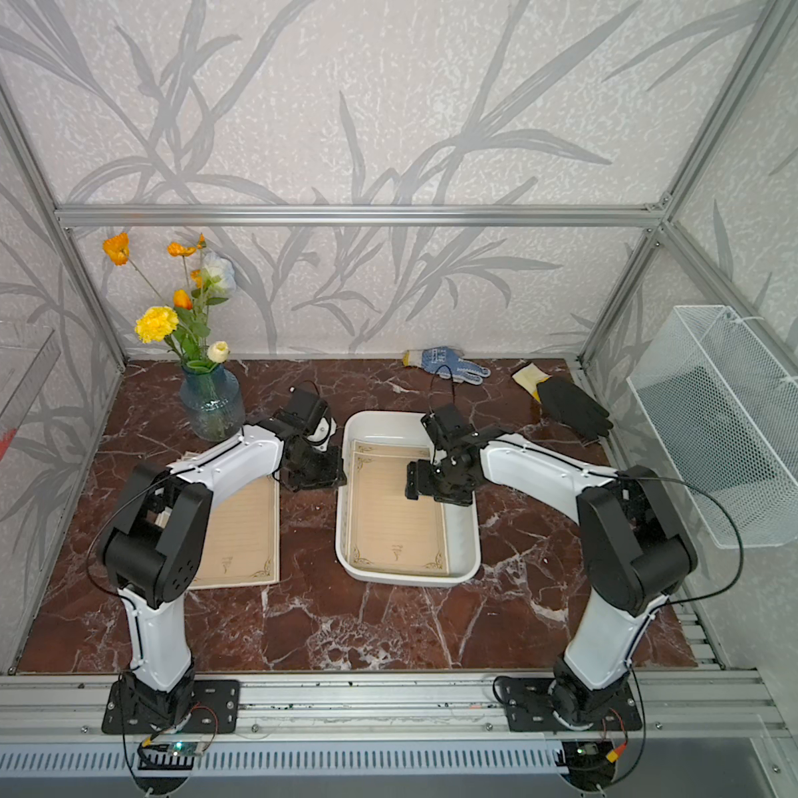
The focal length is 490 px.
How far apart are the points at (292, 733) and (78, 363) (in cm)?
85.3
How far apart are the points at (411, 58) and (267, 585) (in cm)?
91.4
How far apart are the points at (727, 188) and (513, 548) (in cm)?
72.9
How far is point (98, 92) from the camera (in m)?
0.81
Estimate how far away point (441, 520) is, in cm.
93.8
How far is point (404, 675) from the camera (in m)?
0.79
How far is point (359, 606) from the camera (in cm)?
85.3
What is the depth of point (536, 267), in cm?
108.2
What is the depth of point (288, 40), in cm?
76.5
